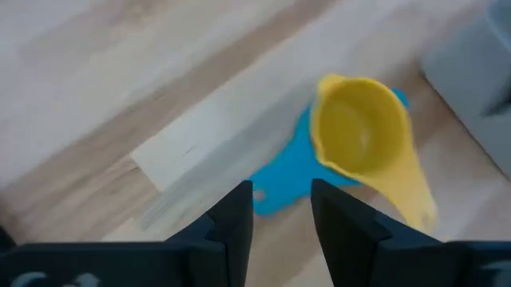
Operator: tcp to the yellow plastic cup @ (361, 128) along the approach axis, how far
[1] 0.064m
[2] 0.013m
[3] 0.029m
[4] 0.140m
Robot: [4]
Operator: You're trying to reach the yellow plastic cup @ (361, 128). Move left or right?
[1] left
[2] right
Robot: [2]
